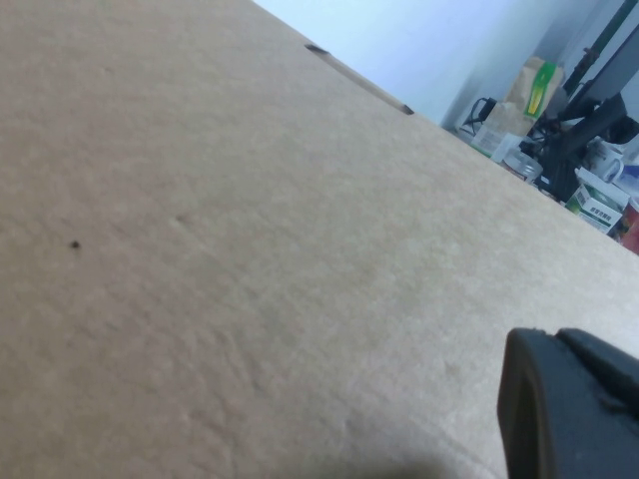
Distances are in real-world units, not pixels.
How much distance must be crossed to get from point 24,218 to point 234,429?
0.076 metres

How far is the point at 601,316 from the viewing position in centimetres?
22.0

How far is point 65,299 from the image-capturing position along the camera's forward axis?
13.6 cm

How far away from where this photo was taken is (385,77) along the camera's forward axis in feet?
2.936

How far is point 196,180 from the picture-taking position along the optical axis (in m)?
0.192

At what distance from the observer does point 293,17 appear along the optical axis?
627 millimetres

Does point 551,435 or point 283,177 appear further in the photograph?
point 283,177

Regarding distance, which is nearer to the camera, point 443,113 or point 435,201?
point 435,201

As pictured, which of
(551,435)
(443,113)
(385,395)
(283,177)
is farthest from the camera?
(443,113)

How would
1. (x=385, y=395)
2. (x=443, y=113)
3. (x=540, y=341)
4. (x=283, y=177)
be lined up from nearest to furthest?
(x=540, y=341) → (x=385, y=395) → (x=283, y=177) → (x=443, y=113)

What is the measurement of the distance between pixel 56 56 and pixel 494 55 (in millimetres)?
1161

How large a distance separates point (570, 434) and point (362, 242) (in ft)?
0.412

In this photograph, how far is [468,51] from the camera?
43.47 inches

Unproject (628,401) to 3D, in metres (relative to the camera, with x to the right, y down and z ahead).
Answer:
(0.045, 0.022, 0.087)

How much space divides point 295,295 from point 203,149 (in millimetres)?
71

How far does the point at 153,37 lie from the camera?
10.41 inches

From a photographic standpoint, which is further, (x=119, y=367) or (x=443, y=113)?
(x=443, y=113)

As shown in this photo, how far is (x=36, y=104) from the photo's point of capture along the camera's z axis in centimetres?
19.1

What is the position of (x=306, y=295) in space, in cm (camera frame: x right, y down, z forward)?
(-0.2, 1.4, 16.8)

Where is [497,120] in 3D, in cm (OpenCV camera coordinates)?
(39.9, -27.4, 132.0)

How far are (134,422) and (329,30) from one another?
645 mm

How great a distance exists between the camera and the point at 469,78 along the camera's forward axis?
1.205 meters

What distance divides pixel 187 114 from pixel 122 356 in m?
0.118
